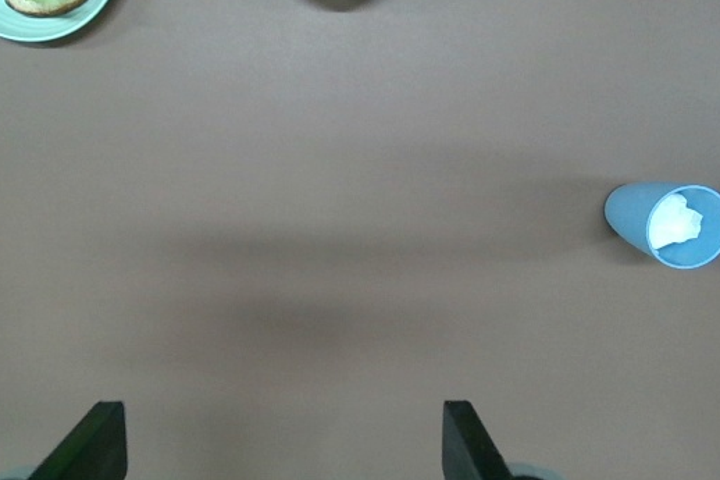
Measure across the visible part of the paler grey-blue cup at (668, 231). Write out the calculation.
True size ≈ 8.1 cm
Opposite edges: (668, 182), (668, 266)
Size in pixels = 266 - 182 = 84 px
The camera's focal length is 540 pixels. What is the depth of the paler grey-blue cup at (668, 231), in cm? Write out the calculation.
Distance from the camera = focal length × true size / size in pixels = 540 × 8.1 / 84 = 52.1 cm
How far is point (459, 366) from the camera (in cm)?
62.3
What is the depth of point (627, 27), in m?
0.556
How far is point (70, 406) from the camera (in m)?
0.637
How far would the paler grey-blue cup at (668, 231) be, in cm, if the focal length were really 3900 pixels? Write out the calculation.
Distance from the camera = focal length × true size / size in pixels = 3900 × 8.1 / 84 = 376.1 cm
